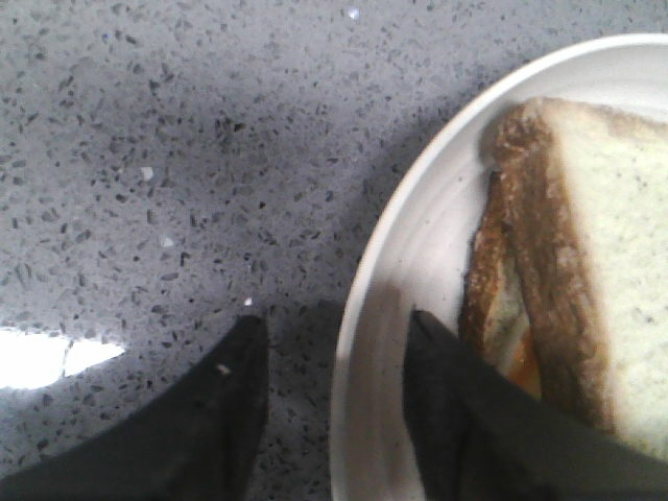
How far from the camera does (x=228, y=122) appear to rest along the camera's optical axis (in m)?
0.13

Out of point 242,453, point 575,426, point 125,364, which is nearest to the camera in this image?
point 575,426

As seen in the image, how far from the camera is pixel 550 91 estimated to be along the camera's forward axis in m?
0.14

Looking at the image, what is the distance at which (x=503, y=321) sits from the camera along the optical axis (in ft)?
0.41

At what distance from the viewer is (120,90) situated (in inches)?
5.01

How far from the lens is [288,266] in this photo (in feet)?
0.44

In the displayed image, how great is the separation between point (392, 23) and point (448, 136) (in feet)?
0.16

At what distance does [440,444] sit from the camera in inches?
3.58

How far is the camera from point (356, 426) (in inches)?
4.63

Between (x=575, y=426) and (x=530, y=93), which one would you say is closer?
(x=575, y=426)

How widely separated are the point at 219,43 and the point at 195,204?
0.04 meters

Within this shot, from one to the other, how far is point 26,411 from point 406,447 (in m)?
0.09

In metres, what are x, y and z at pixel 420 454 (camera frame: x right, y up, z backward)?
(0.017, -0.047, -0.106)

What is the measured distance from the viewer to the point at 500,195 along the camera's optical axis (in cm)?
13.6

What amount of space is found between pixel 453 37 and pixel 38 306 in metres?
0.13

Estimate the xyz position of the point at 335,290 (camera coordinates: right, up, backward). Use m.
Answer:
(0.000, -0.017, -0.137)

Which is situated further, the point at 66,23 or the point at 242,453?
the point at 66,23

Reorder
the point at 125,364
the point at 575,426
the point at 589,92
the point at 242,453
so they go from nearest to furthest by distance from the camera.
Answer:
the point at 575,426, the point at 242,453, the point at 125,364, the point at 589,92

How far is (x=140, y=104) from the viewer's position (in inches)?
5.04

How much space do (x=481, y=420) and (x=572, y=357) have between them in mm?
41

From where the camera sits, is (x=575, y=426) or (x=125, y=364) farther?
(x=125, y=364)

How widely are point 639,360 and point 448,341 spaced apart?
0.126 feet

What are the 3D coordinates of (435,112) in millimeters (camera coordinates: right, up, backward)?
(29, 33, -148)
